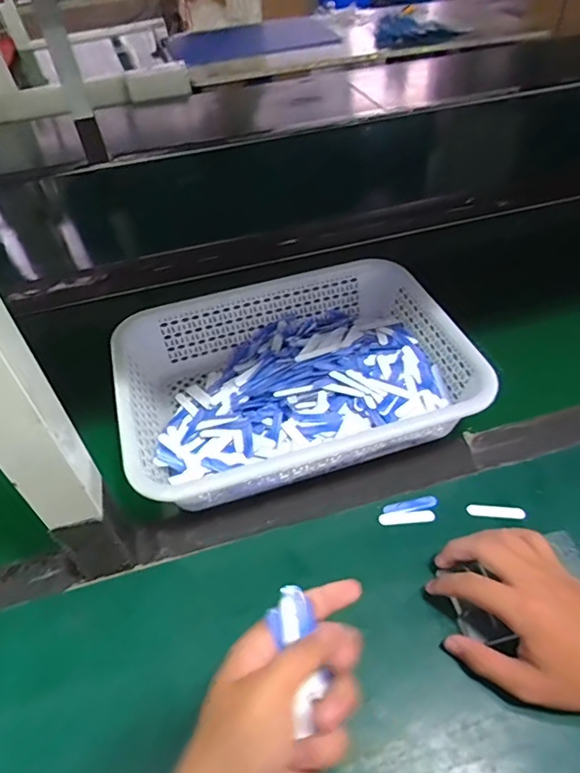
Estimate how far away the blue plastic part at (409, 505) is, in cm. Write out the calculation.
Edge pixels: (382, 508), (438, 503)
True size ≈ 5.4 cm
Size in the image = sqrt((438 - 382)^2 + (508 - 503)^2) = 56 px
Focal length ≈ 510 px
Distance = focal length * true size / size in the image = 510 * 5.4 / 56 = 49.2 cm
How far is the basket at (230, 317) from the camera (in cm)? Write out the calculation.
Edge pixels: (124, 472), (493, 368)
True size ≈ 42.4 cm
Size in the image = sqrt((493 - 124)^2 + (472 - 368)^2) = 383 px
Distance = focal length * true size / size in the image = 510 * 42.4 / 383 = 56.5 cm
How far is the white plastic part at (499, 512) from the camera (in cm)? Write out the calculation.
Edge pixels: (466, 509), (526, 514)
True size ≈ 5.7 cm
Size in the image = sqrt((526 - 466)^2 + (514 - 509)^2) = 60 px
Distance = focal length * true size / size in the image = 510 * 5.7 / 60 = 48.5 cm
